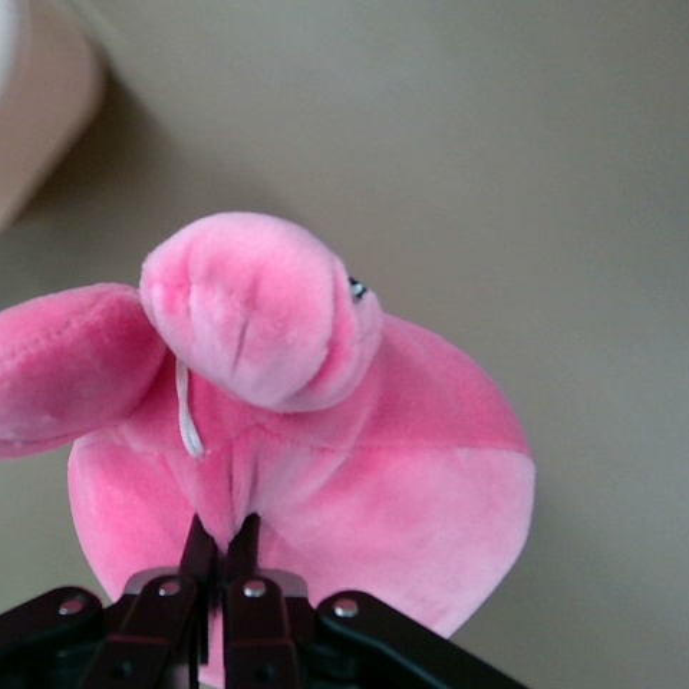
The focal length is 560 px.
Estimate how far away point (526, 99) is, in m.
0.346
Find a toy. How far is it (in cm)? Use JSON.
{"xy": [226, 391], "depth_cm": 15.8}
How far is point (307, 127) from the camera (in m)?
0.380
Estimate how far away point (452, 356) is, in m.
0.188
